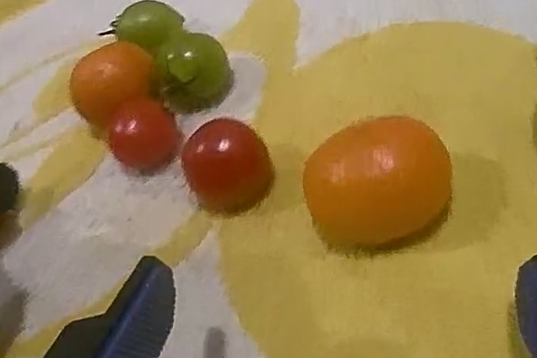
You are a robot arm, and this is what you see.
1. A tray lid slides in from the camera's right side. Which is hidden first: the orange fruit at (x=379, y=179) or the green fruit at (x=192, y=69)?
the orange fruit
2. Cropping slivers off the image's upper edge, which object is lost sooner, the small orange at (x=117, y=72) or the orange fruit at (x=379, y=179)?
the small orange
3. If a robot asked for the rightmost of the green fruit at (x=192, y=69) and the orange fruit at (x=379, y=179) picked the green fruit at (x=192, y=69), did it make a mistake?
yes
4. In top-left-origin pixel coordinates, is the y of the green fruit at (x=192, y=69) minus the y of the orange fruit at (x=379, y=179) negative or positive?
negative
